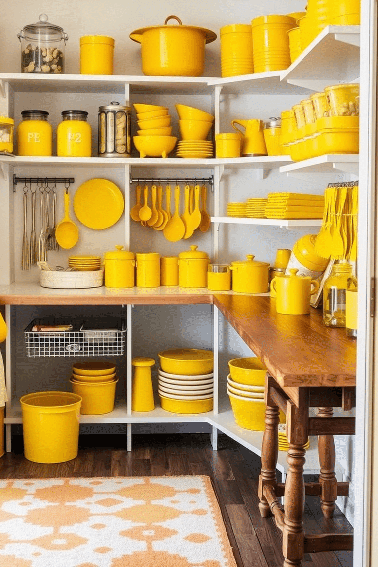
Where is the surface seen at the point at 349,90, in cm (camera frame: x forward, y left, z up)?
(239, -53, 63)

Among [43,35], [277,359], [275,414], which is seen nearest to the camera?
[277,359]

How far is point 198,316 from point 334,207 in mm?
1561

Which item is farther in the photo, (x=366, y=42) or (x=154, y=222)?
(x=154, y=222)

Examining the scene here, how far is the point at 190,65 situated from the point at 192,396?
173 centimetres

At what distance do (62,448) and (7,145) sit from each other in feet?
5.07

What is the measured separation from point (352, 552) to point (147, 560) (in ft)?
2.52

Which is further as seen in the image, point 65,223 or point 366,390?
point 65,223

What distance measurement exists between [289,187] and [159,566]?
93.4 inches

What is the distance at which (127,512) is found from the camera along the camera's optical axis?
2983 millimetres

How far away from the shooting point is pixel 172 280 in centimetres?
403

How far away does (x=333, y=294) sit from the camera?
2735 millimetres

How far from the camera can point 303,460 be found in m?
2.33

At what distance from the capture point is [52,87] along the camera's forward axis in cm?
393

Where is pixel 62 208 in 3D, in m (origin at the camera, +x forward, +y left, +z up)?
(4.13, 0.72, 0.43)

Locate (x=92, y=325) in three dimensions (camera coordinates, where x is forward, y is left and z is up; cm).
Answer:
(410, 54, -24)

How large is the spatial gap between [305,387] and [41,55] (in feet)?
8.25

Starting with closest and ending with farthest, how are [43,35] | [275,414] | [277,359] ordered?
1. [277,359]
2. [275,414]
3. [43,35]

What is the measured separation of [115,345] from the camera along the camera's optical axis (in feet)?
13.2

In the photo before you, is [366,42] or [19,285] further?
[19,285]

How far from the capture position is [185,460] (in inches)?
146

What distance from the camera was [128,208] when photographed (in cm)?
406

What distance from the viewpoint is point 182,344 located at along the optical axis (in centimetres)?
423
